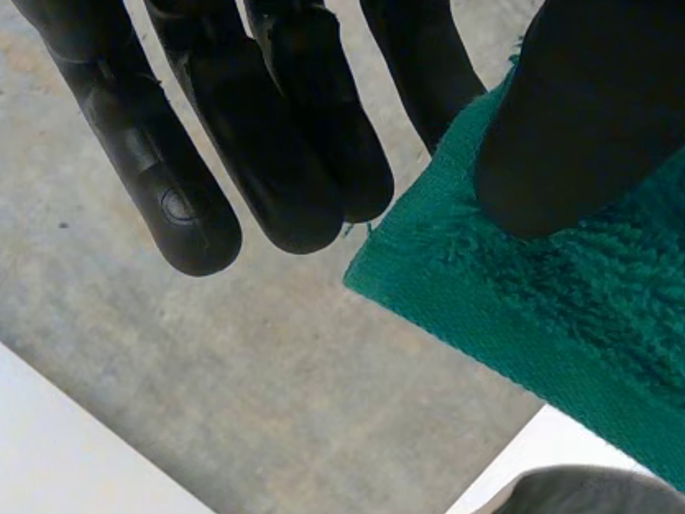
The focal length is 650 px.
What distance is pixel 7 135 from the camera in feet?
1.982

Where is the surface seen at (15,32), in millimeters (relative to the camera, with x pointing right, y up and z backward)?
(-295, 204, -593)

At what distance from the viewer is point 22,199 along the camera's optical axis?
2.005 ft

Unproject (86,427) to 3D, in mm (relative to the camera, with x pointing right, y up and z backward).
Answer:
(-238, -159, -607)

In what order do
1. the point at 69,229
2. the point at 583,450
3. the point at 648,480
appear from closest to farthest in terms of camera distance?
1. the point at 648,480
2. the point at 583,450
3. the point at 69,229

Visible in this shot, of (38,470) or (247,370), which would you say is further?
(247,370)

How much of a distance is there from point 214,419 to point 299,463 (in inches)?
3.77

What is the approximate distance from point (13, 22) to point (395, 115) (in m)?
0.356

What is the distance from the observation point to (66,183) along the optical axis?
0.610 m

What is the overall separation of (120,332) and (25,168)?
0.577 ft

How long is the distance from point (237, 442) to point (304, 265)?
0.190 m

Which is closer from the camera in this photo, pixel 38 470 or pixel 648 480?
pixel 648 480

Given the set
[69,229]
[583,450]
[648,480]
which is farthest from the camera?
[69,229]

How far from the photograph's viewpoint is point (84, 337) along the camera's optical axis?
2.058 feet

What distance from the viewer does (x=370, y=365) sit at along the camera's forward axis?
0.635 m

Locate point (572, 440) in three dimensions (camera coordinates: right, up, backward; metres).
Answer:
(0.200, -0.160, -0.551)

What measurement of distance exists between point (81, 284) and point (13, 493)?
0.191 m

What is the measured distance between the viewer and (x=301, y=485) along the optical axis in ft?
2.125

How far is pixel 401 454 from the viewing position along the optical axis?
2.117 feet

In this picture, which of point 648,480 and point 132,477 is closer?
point 648,480

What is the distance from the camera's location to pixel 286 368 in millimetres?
634

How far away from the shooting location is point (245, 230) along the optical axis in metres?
0.617

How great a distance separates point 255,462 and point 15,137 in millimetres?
383
